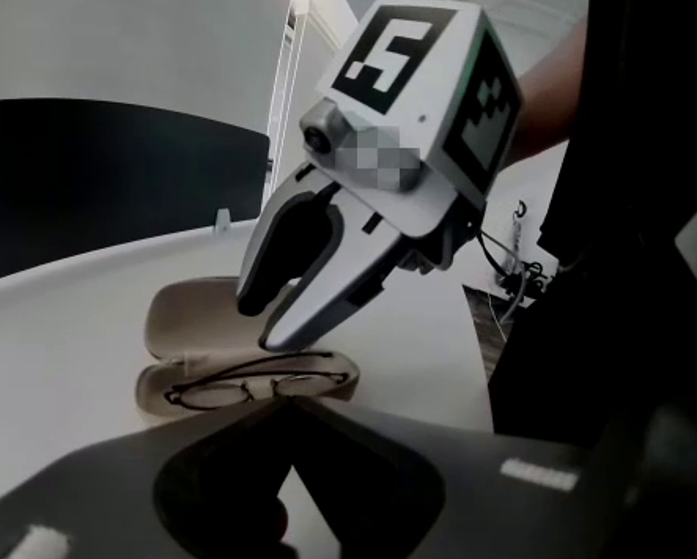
### What is the Euclidean distance between the point at [142, 109] and the point at [140, 99], in millimetres? No need to be exact. Digits only.
231

### At which pixel can you see the case, and how far away, in millimetres? If it isn't there, say 'N/A'.
[194, 318], 175 millimetres

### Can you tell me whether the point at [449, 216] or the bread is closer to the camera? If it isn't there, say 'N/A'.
N/A

